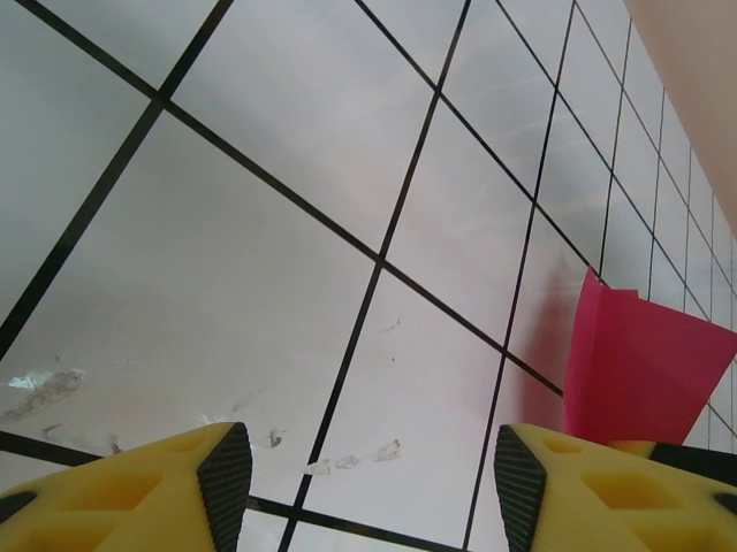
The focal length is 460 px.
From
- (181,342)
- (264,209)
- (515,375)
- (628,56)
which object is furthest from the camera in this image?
(628,56)

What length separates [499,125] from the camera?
26.5 cm

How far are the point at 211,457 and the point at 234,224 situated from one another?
0.090 m

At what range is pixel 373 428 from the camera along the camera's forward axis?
18.1 centimetres

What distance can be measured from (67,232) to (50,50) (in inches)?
1.94

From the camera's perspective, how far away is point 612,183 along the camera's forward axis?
37.4cm

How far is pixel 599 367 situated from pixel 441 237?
12.2cm

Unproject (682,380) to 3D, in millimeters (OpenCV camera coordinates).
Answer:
(159, 51, 227)

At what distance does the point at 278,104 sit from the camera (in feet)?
0.544

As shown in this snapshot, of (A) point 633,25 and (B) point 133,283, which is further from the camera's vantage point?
(A) point 633,25

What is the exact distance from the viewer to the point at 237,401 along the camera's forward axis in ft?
0.475

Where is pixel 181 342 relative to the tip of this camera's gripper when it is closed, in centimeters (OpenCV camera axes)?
(-5.6, -1.5, 4.1)

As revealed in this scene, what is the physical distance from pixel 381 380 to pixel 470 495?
0.267ft

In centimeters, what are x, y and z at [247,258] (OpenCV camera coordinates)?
(-4.0, -0.7, 15.2)

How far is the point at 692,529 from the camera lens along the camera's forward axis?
0.057 metres

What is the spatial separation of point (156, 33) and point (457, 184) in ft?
0.487

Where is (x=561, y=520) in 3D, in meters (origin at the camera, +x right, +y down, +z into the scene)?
(0.028, 0.034, 0.064)

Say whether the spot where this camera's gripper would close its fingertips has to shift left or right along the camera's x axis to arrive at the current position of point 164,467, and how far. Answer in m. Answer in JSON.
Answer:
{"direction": "left", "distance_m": 0.033}

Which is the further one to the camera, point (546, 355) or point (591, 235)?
point (591, 235)

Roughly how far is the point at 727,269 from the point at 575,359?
541 millimetres

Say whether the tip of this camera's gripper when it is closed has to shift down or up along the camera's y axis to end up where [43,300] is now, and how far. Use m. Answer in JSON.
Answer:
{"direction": "up", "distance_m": 0.029}

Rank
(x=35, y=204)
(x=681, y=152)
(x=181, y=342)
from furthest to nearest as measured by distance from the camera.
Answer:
(x=681, y=152) → (x=181, y=342) → (x=35, y=204)

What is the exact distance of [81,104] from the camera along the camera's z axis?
0.124 m

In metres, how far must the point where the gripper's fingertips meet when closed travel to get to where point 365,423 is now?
0.087

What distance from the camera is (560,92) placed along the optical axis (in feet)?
1.067

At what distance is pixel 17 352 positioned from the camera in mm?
109
